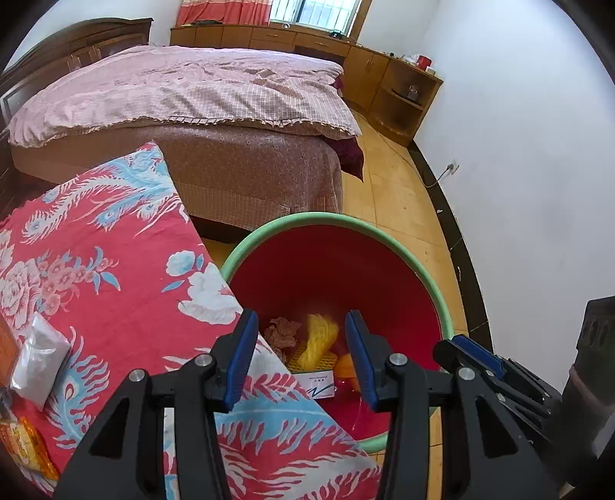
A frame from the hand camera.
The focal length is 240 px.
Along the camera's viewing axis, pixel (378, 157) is 165.1 centimeters out.
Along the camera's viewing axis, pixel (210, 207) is 65.3 centimeters out.
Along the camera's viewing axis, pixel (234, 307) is 15.7 centimeters out.
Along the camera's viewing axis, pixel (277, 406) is 12.3 centimeters out.
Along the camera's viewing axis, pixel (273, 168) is 56.9 centimeters out.
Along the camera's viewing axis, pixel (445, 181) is 135.0 centimeters out.
